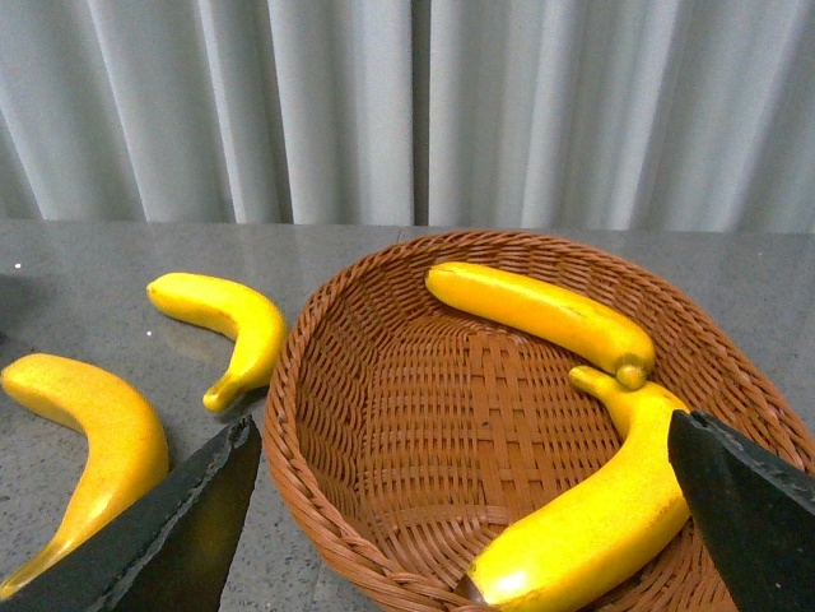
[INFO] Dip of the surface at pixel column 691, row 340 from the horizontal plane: 70 deg
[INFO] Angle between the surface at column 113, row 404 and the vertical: 86 deg
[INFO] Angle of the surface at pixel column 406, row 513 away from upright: 88 deg
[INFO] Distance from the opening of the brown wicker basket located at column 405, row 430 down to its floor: 59 mm
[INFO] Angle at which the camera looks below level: 29 deg
